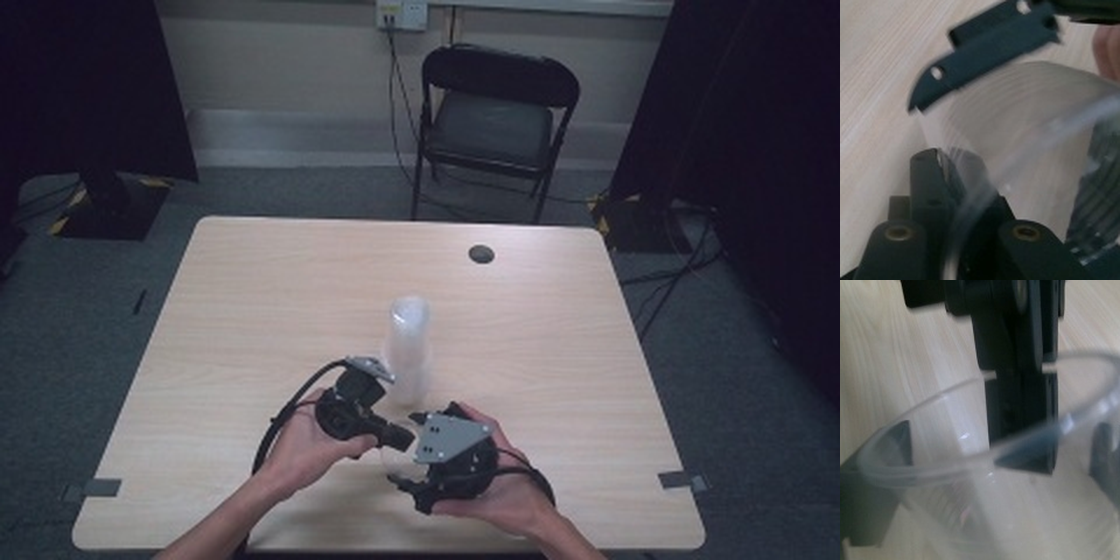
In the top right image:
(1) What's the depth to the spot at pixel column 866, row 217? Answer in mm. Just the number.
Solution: 156
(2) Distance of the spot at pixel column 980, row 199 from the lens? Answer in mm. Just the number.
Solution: 81
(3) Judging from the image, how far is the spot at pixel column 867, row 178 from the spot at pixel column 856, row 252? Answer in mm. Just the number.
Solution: 36
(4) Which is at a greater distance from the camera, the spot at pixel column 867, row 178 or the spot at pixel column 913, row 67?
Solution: spot at pixel column 913, row 67
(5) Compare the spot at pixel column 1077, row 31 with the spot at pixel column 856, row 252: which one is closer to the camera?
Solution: spot at pixel column 856, row 252
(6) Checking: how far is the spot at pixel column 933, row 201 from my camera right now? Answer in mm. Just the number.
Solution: 82
